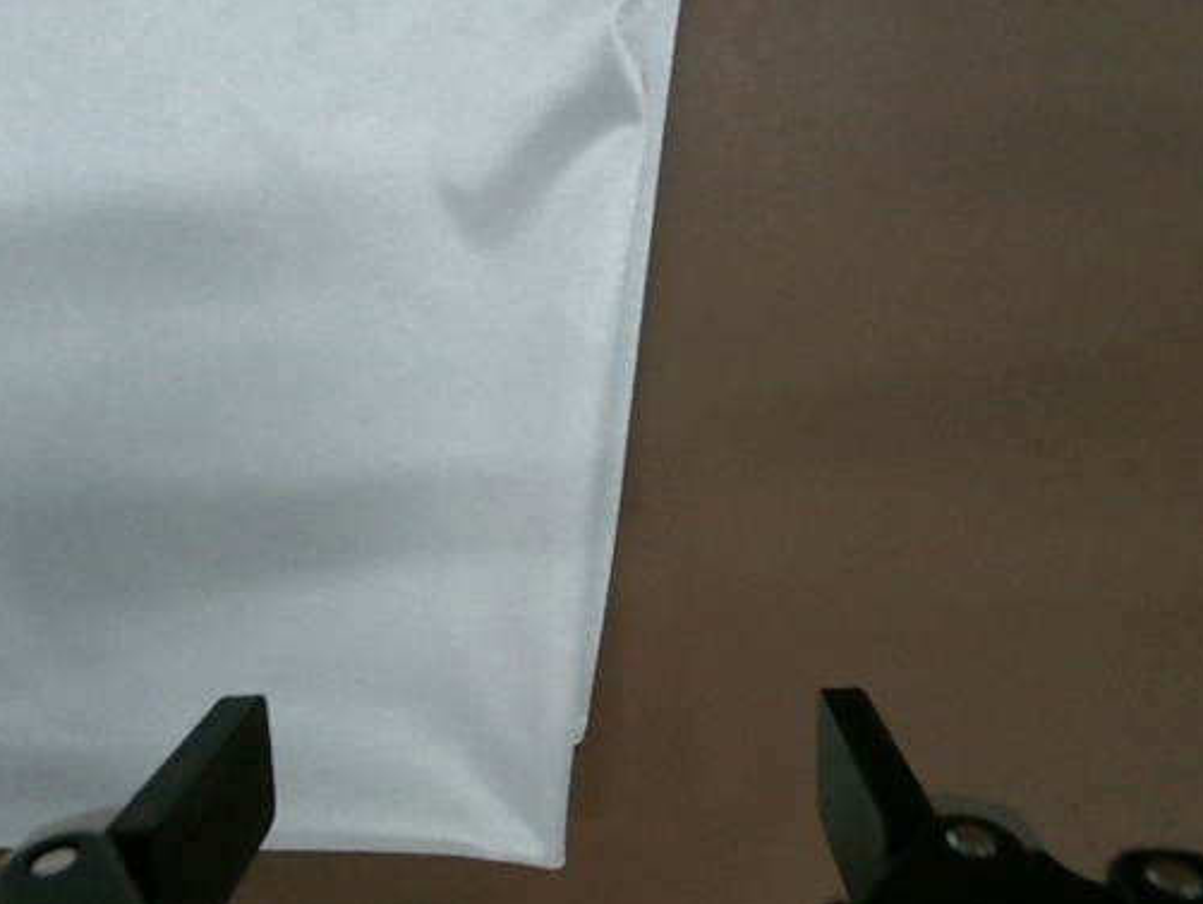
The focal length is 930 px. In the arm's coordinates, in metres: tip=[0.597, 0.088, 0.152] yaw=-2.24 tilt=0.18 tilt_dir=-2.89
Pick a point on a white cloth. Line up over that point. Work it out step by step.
White cloth: pixel (250, 97)
Where the gripper would land: (509, 452)
Gap right in the picture ~ -0.072 m
Gap up in the picture ~ 0.112 m
Picture right, in the arm's axes = (cos(yaw), sin(yaw)) = (cos(-2.24), sin(-2.24)) = (-0.620, -0.784)
Picture up, in the arm's axes = (-sin(yaw), cos(yaw)) = (0.784, -0.620)
Move = gap right * picture right + gap up * picture up = -0.072 * (-0.620, -0.784) + 0.112 * (0.784, -0.620) = (0.132, -0.013) m
Target = tip + move = (0.597, 0.088) + (0.132, -0.013) = (0.729, 0.075) m
Distance to move = sqrt(0.132**2 + (-0.013)**2) = 0.133 m
Lined up before moving (within 0.02 m)? 0.133 >= 0.02, so no
